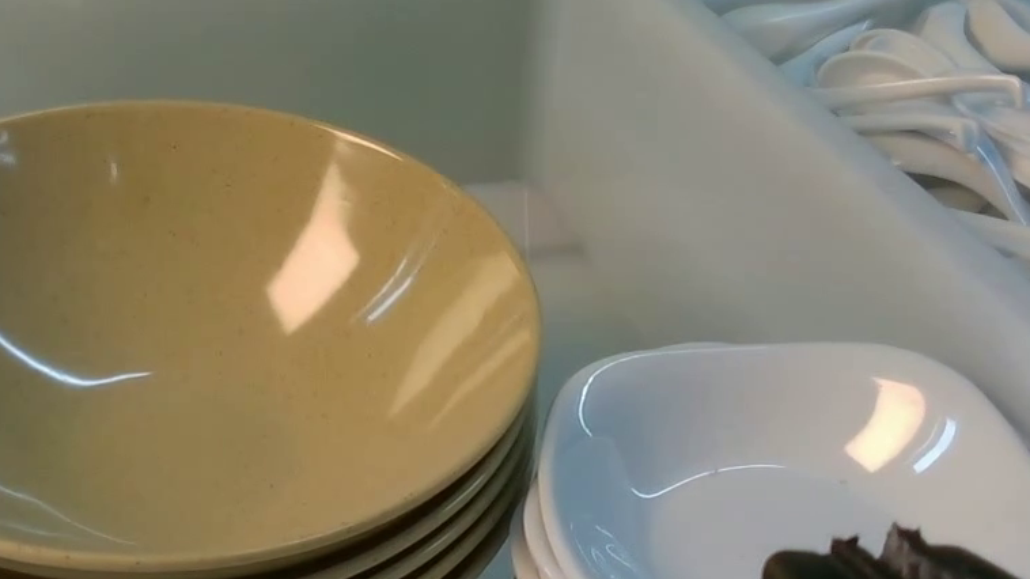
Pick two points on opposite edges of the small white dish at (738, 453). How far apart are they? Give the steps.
True span ≈ 13.2 cm
Edges: (549, 540), (1024, 444)
Span in the image = √((1024 − 549)² + (540 − 444)²) = 485 px
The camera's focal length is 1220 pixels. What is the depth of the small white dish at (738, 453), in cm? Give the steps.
Distance = focal length × true span ÷ span in the image = 1220 × 13.2 ÷ 485 = 33.2 cm
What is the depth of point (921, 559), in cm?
11.0
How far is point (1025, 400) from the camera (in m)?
0.340
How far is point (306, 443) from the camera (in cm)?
40.2
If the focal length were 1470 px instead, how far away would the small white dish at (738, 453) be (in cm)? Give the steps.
Distance = focal length × true span ÷ span in the image = 1470 × 13.2 ÷ 485 = 40.0 cm
